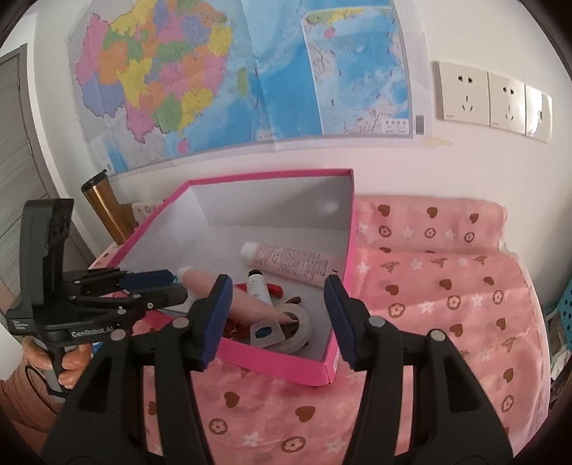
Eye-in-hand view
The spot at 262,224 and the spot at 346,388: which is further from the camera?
The spot at 262,224

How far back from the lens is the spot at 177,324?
About 7.3 centimetres

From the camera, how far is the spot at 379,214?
About 30.3 centimetres

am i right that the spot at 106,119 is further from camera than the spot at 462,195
Yep

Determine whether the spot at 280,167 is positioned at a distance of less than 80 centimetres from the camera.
Yep

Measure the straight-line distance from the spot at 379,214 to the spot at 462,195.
About 15.1 centimetres

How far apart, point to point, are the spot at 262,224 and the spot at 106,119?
About 53.6 centimetres

